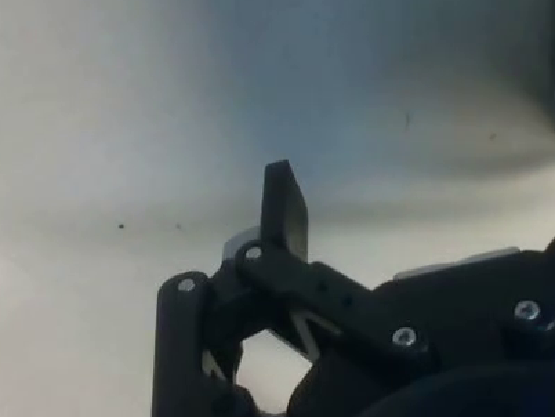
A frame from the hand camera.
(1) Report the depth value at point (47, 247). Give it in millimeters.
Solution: approximately 459 mm
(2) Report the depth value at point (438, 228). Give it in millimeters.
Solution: approximately 585 mm
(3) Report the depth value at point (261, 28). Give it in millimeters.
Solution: approximately 466 mm
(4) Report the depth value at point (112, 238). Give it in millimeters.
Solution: approximately 474 mm
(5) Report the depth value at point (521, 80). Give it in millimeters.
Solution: approximately 565 mm
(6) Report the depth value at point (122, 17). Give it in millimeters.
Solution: approximately 429 mm
